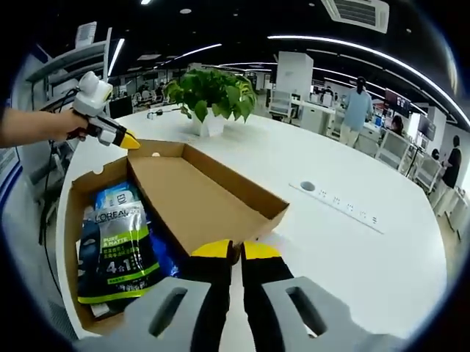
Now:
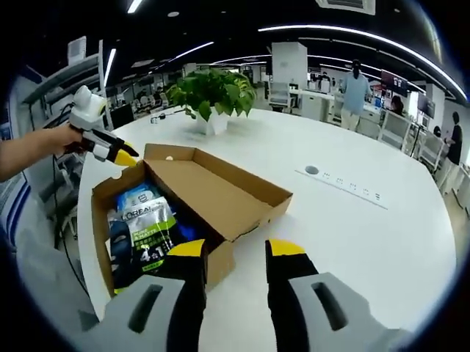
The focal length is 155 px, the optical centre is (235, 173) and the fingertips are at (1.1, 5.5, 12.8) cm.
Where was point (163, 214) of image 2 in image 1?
[137, 221]
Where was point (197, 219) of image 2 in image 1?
[168, 234]
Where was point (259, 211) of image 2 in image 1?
[251, 224]
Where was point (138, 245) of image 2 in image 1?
[106, 253]
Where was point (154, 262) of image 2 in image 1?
[120, 275]
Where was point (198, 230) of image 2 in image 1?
[170, 246]
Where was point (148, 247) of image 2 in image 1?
[116, 257]
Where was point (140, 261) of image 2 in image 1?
[106, 272]
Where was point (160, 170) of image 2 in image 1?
[142, 170]
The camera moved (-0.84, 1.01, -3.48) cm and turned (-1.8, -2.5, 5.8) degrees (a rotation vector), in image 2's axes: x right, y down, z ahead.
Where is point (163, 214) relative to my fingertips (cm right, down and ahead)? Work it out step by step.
Same point in image 1: (137, 221)
Lens distortion: too large to triangulate
Estimated depth: about 22.2 cm
Right of the camera: about -11.6 cm
Down from the camera: about 6.6 cm
Offset = (right, down, depth) - fingertips = (-11.6, 6.6, 22.2) - (1.1, 5.5, 12.8) = (-12.7, 1.1, 9.4) cm
Between the fingers? no
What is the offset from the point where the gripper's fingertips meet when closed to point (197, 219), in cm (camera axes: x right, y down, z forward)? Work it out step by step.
Same point in image 1: (168, 234)
Lens distortion: too large to triangulate
Estimated depth: about 19.2 cm
Right of the camera: about -5.1 cm
Down from the camera: about 6.0 cm
Offset = (right, down, depth) - fingertips = (-5.1, 6.0, 19.2) - (1.1, 5.5, 12.8) = (-6.2, 0.5, 6.4) cm
Between the fingers? no
